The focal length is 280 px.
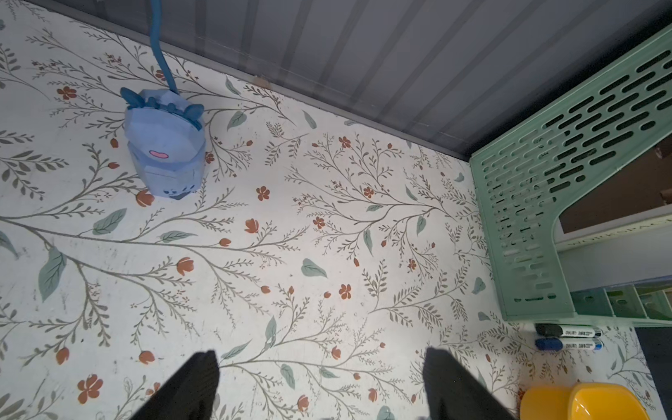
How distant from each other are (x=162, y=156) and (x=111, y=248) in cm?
9.5

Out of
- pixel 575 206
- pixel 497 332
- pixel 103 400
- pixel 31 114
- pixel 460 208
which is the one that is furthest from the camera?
pixel 460 208

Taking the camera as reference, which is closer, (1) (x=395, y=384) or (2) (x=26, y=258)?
(2) (x=26, y=258)

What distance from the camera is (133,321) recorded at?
0.22 m

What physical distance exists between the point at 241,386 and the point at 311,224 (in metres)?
0.16

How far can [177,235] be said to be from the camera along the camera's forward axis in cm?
25.6

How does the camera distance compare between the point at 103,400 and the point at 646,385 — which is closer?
the point at 103,400

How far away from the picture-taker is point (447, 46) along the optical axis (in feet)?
1.15

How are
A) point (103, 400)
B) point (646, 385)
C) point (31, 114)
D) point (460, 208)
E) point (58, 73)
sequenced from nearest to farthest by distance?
point (103, 400)
point (31, 114)
point (58, 73)
point (460, 208)
point (646, 385)

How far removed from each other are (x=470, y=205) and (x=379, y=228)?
18.5 centimetres

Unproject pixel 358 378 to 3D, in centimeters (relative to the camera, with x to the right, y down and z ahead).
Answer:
(2.2, 16.2, 28.9)

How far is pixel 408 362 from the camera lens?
0.32 m

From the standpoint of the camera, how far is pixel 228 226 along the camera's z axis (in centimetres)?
28.1

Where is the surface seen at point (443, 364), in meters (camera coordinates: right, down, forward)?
(0.032, 0.043, 0.086)

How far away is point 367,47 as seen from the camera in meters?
0.35

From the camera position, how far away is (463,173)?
0.48m

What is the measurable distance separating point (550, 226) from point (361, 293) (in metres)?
0.26

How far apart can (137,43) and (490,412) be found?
41.7cm

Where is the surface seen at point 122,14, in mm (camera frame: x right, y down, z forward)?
(-258, -220, 313)

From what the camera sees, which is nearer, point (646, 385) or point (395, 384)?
point (395, 384)

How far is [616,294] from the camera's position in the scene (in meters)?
0.43

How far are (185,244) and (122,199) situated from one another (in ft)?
0.23

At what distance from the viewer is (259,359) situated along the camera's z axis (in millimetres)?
253
